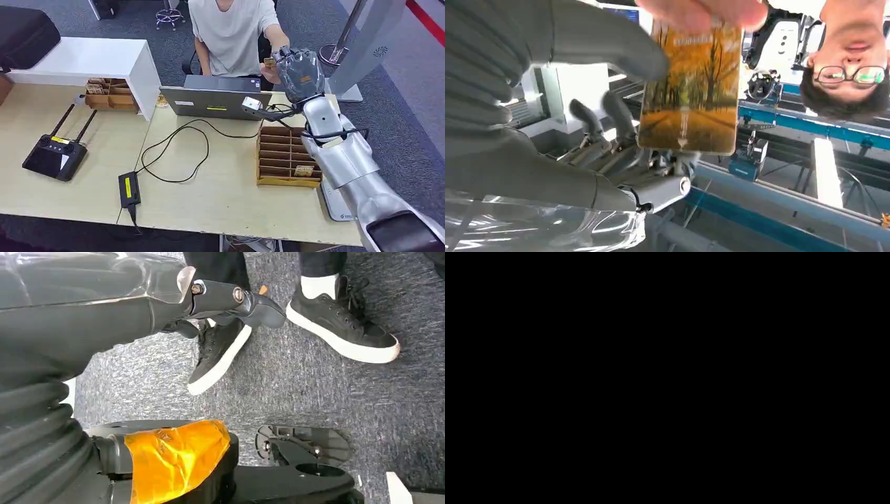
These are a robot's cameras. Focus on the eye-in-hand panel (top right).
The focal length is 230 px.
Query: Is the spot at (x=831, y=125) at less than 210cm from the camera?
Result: No
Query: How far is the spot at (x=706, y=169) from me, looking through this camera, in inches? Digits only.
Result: 98.1
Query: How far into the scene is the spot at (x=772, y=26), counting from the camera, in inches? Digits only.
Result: 63.4
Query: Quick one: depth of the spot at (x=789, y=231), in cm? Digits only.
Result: 184.5
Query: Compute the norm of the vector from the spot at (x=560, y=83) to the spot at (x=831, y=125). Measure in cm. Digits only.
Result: 446.9
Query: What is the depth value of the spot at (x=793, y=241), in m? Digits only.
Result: 1.840
